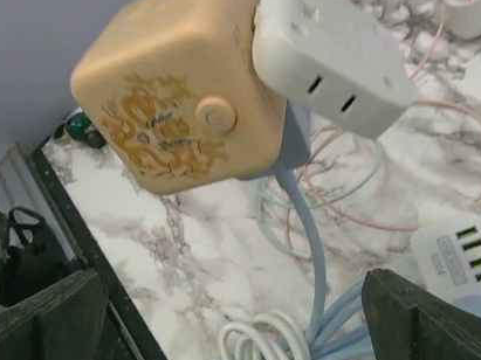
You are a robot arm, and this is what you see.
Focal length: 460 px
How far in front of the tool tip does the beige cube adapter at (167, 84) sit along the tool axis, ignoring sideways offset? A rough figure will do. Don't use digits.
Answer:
forty millimetres
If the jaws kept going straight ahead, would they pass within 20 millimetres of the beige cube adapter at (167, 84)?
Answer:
nope
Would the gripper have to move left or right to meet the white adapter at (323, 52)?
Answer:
right
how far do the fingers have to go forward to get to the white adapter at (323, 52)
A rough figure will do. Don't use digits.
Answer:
forty-seven millimetres
